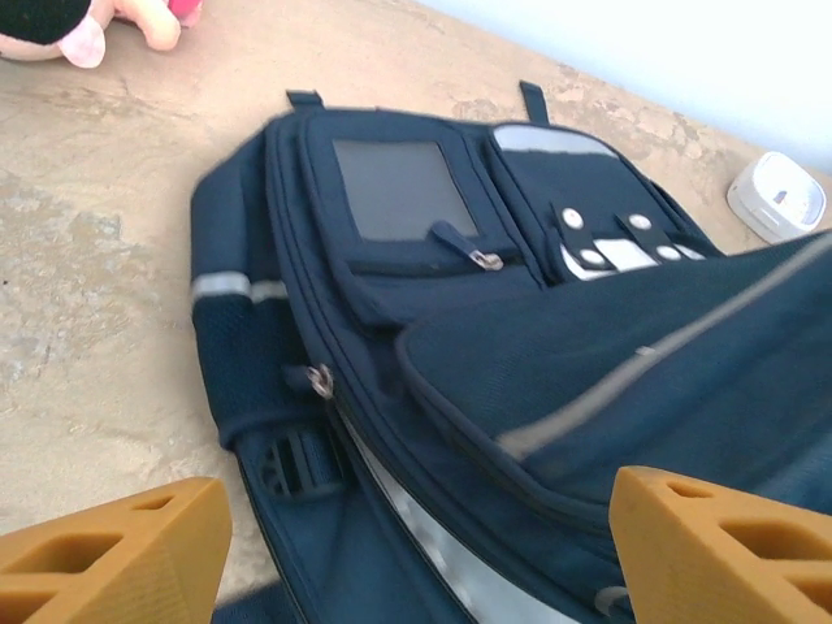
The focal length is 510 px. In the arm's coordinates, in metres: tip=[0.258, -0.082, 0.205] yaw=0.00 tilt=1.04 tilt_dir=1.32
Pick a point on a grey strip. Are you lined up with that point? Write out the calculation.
Grey strip: at (524, 441)
Going straight down, the gripper lands at: (260, 562)
Gap right in the image ≈ 0.062 m
Gap up in the image ≈ 0.031 m
Image right, in the arm's axes = (cos(yaw), sin(yaw)) = (cos(0.00), sin(0.00)) = (1.000, 0.000)
Image up, in the arm's axes = (-sin(yaw), cos(yaw)) = (0.000, 1.000)
Move = gap right × image right + gap up × image up = 0.062 × (1.000, 0.000) + 0.031 × (0.000, 1.000) = (0.062, 0.031) m
Goal = tip + move = (0.258, -0.082) + (0.062, 0.031) = (0.320, -0.051) m
Length of the move = √(0.062² + 0.031²) = 0.069 m
Lined up (within 0.02 m)? 0.069 ≥ 0.02, so no
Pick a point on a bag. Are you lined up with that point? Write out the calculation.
Bag: at (486, 321)
Going straight down, the gripper lands at: (260, 562)
Gap right in the image ≈ 0.065 m
Gap up in the image ≈ 0.090 m
Image right, in the arm's axes = (cos(yaw), sin(yaw)) = (cos(0.00), sin(0.00)) = (1.000, 0.000)
Image up, in the arm's axes = (-sin(yaw), cos(yaw)) = (0.000, 1.000)
Move = gap right × image right + gap up × image up = 0.065 × (1.000, 0.000) + 0.090 × (0.000, 1.000) = (0.065, 0.090) m
Goal = tip + move = (0.258, -0.082) + (0.065, 0.090) = (0.323, 0.008) m
Length of the move = √(0.065² + 0.090²) = 0.111 m
Lined up (within 0.02 m)? 0.111 ≥ 0.02, so no
